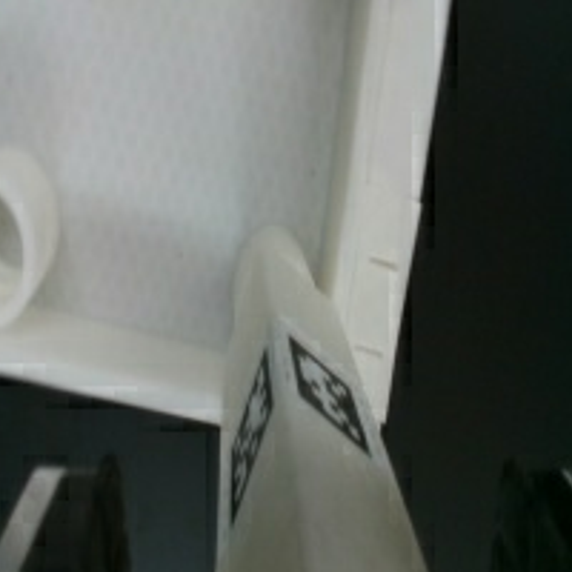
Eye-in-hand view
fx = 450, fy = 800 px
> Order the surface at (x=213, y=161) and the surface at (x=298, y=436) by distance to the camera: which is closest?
Should be the surface at (x=298, y=436).
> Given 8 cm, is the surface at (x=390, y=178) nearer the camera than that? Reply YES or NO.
NO.
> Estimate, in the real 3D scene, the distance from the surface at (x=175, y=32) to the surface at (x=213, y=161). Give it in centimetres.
approx 3.1 cm
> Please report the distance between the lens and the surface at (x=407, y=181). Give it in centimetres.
It's about 16.7 cm away.
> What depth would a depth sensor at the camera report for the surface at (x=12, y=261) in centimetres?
Its depth is about 17.7 cm.
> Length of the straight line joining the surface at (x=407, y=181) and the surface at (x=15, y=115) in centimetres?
It's about 14.8 cm.
